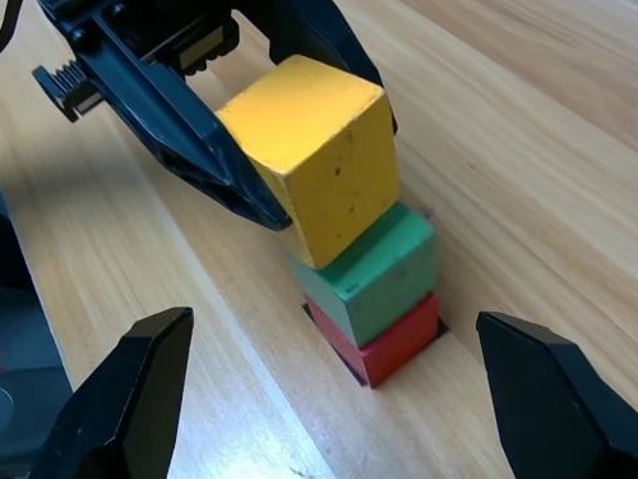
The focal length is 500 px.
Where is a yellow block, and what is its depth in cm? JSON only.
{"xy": [314, 150], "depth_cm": 13.4}
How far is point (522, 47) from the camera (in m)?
0.308
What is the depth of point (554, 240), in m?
0.241
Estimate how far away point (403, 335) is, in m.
0.207
